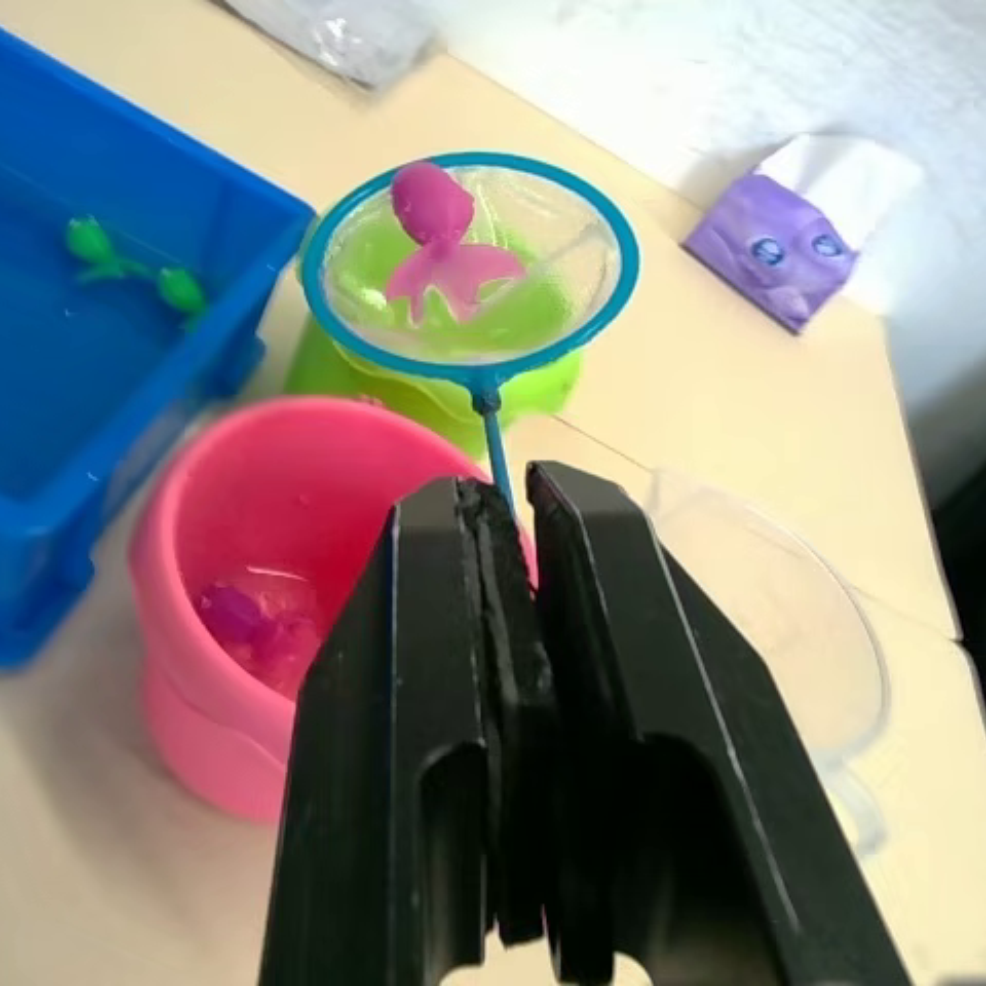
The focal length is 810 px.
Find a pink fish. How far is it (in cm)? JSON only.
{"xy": [432, 206], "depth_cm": 17.7}
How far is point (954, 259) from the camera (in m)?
0.75
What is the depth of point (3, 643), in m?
0.25
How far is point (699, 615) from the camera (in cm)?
6.6
